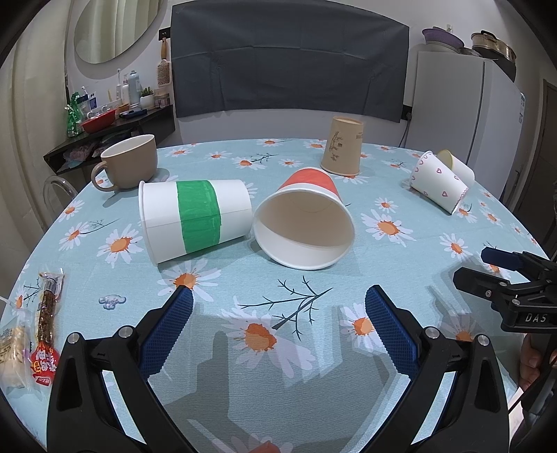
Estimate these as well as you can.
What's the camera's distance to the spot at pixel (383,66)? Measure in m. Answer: Around 0.749 meters.
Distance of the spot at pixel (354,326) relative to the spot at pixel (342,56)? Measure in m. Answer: ~1.073 meters
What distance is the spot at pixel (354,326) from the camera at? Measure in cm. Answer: The camera is 13.7 centimeters from the spot at pixel (354,326).
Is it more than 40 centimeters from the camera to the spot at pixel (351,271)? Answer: no
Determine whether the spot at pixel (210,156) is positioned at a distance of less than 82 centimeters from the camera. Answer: yes
